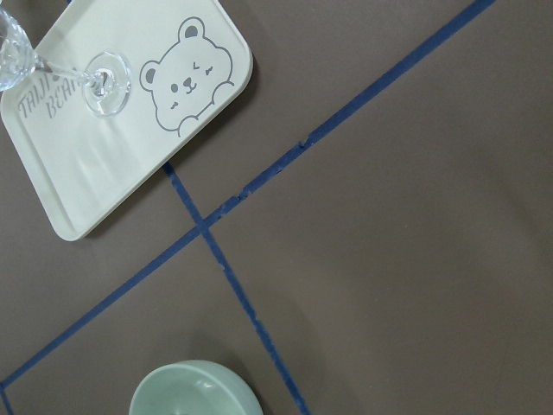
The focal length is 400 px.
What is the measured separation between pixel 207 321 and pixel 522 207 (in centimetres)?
29.0

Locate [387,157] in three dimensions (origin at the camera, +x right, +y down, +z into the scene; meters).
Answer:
(0.088, -0.039, 0.321)

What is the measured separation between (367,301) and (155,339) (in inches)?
9.11

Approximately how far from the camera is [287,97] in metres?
0.355

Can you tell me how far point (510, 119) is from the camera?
286mm

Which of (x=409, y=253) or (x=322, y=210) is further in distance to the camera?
(x=322, y=210)

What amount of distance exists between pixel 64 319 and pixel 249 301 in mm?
255

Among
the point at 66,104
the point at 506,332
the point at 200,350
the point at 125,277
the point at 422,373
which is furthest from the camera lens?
the point at 66,104

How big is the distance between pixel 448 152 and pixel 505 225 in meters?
0.066

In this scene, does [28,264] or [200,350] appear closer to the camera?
[200,350]

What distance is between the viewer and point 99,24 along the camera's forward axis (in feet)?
1.451

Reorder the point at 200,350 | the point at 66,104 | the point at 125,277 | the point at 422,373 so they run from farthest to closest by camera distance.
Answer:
the point at 66,104 → the point at 125,277 → the point at 200,350 → the point at 422,373

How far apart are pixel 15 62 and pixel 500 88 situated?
385 mm

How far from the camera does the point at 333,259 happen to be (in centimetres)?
34.2

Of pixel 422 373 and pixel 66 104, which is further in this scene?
pixel 66 104

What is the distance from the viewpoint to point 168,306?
1.362 feet

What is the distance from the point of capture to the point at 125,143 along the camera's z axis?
431 millimetres

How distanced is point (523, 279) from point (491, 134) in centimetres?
10.7

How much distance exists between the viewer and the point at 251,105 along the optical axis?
0.369m

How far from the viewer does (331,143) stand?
0.340 m

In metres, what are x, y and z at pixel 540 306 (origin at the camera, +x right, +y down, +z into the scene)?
(0.186, 0.071, 0.281)

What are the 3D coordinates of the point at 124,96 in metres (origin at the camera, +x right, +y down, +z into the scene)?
(-0.164, -0.118, 0.429)

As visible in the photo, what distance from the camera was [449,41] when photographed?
30.1 cm
